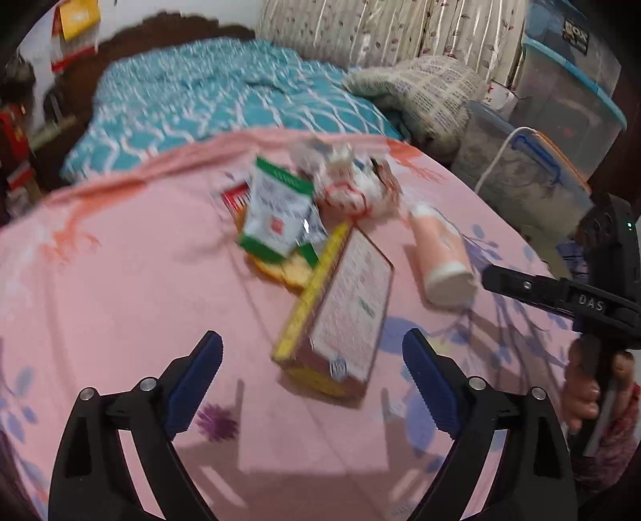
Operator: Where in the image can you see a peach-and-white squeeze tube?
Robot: (443, 257)
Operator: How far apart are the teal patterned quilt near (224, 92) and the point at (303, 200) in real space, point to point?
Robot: 30.5 in
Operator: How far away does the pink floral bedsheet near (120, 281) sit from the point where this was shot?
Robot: 6.8 in
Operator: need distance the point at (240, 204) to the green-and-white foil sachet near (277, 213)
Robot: 1.4 in
